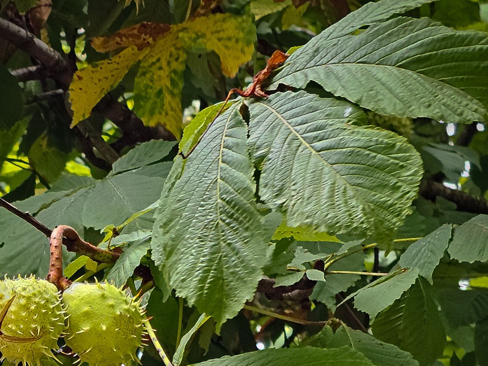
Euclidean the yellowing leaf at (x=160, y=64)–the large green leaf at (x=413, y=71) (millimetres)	351
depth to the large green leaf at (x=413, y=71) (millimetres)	506
